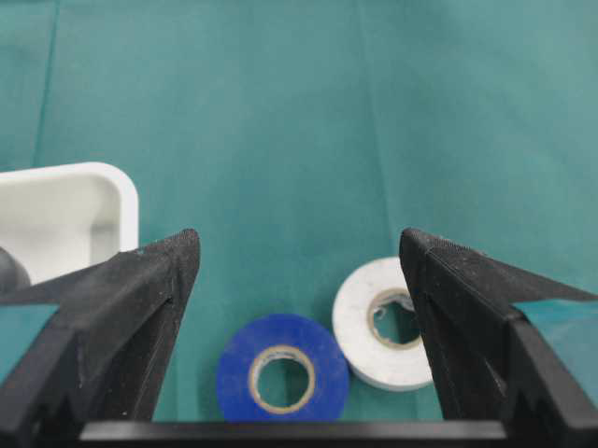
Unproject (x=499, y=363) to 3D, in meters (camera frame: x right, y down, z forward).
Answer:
(0.037, 0.026, 0.106)

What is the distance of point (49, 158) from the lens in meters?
0.423

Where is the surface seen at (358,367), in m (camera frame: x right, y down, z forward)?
(0.038, 0.083, 0.334)

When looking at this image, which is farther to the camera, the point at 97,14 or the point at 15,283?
the point at 97,14

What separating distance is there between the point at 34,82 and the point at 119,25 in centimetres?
8.0

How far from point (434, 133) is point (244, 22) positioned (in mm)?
175

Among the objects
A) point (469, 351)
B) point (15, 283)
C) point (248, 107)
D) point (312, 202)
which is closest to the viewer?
point (469, 351)

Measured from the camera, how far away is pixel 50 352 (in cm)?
8.9

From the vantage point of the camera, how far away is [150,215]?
0.401 meters

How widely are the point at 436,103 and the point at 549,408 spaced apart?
366mm

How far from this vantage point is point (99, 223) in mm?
396

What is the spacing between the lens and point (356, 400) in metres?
0.345

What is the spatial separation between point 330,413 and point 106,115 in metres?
0.266

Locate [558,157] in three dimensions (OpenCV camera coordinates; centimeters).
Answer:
(18.4, -4.3, 40.7)

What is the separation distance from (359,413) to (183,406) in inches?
4.02

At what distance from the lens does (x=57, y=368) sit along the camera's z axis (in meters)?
0.088

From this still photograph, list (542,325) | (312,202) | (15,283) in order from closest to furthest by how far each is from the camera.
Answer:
(542,325), (15,283), (312,202)

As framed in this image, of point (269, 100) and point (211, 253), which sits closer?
point (211, 253)

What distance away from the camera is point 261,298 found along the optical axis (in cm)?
37.3

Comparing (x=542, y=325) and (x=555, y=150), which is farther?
(x=555, y=150)

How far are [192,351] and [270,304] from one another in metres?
0.055

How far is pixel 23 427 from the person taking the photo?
85 mm

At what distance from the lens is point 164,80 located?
44.8cm
